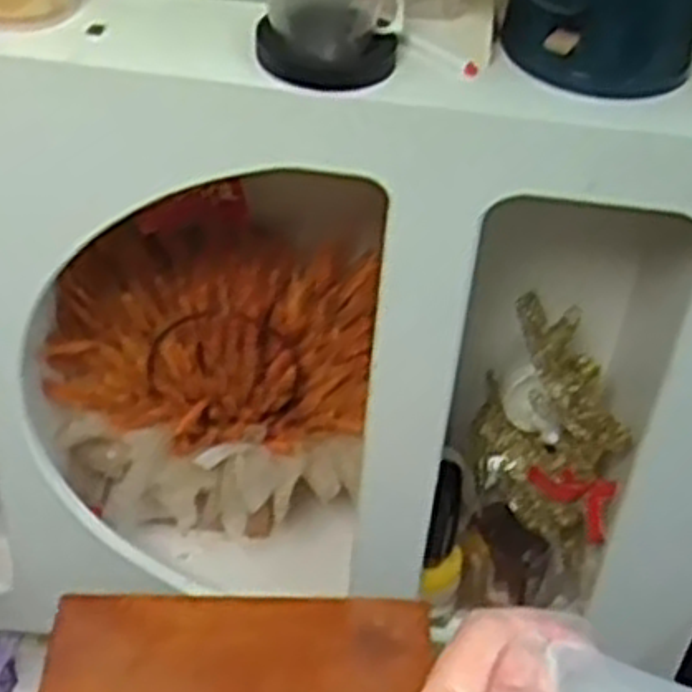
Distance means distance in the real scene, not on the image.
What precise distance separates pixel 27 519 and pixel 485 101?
62.2 cm

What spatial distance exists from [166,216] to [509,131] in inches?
17.95

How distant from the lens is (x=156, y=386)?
3.821 ft

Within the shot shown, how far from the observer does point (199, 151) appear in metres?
0.84

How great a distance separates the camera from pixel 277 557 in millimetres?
1363

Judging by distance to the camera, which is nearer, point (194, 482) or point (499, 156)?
point (499, 156)

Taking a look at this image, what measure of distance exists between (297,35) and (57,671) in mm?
533

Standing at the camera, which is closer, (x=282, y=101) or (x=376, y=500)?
(x=282, y=101)

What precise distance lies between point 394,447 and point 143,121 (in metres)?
0.37

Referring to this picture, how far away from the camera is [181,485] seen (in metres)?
1.15

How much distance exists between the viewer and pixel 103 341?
115.0cm

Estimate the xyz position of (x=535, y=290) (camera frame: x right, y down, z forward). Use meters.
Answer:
(0.207, -0.060, 1.215)

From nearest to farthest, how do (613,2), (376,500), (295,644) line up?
(613,2)
(295,644)
(376,500)

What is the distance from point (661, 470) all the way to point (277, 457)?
39.1cm

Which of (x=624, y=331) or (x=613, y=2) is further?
(x=624, y=331)

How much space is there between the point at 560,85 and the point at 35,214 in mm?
421

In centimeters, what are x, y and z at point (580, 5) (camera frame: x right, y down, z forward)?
(14.7, -21.3, 68.0)

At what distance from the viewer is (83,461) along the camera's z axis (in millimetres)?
1270

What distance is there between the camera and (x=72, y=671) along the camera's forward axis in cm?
92.9

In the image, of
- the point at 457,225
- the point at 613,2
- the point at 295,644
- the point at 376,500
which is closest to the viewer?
the point at 613,2

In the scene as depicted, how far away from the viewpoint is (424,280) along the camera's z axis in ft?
2.87

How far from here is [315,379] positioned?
1.17 metres

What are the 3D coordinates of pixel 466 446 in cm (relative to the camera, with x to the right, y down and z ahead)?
(13.9, 11.5, 130.5)
